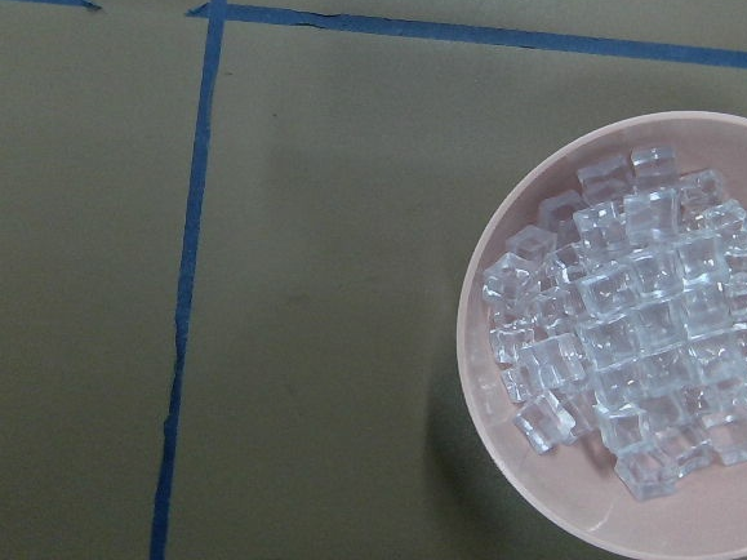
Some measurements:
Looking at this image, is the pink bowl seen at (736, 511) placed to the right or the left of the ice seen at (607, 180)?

right

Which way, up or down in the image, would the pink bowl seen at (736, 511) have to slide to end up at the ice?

up

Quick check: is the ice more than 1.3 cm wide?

yes

